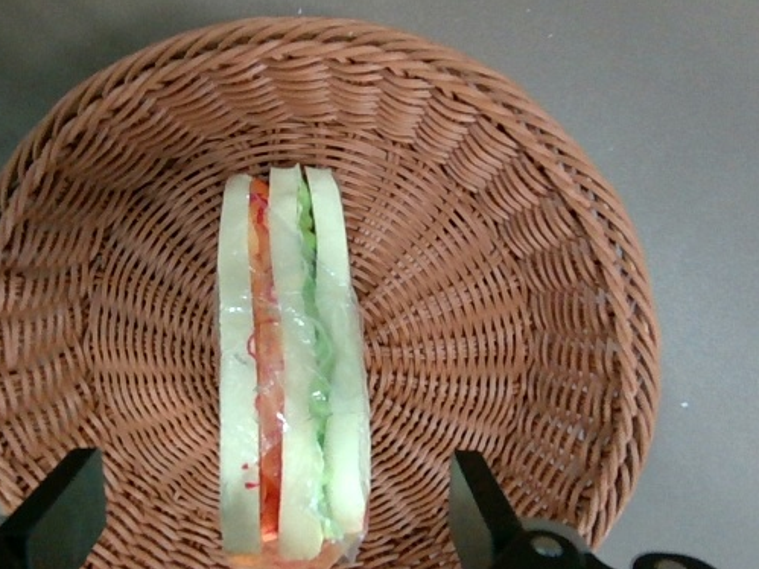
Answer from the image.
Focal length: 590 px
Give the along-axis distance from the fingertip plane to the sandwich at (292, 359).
Close to 41mm.

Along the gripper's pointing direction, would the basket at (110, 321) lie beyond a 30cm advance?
No.

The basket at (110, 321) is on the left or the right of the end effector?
Pretty sure it's left.

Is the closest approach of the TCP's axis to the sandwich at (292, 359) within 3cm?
Yes.

